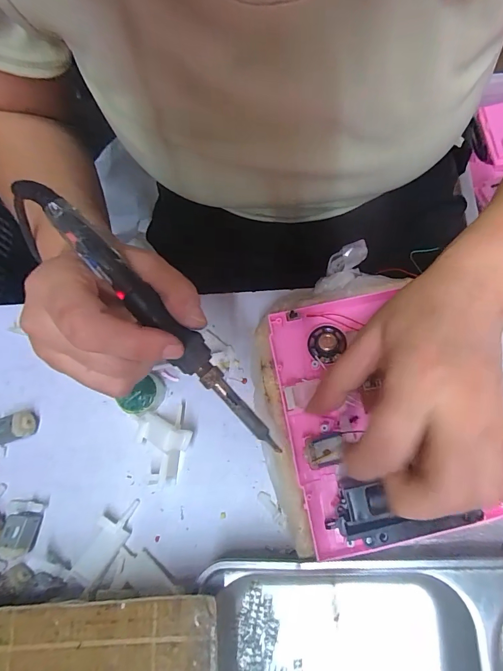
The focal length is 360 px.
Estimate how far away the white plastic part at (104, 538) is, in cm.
25.5
